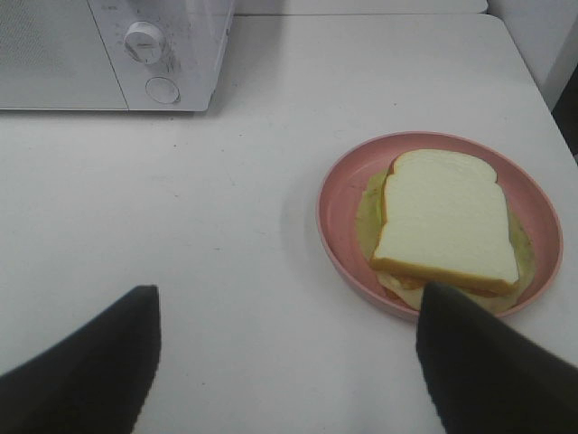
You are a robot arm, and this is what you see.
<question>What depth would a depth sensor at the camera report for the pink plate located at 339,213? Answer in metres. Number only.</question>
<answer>0.431</answer>
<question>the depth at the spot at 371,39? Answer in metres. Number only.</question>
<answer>0.636</answer>
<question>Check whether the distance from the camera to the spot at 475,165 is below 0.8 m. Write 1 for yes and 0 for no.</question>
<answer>1</answer>
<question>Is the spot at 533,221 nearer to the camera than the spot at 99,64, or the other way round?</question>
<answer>spot at 533,221</answer>
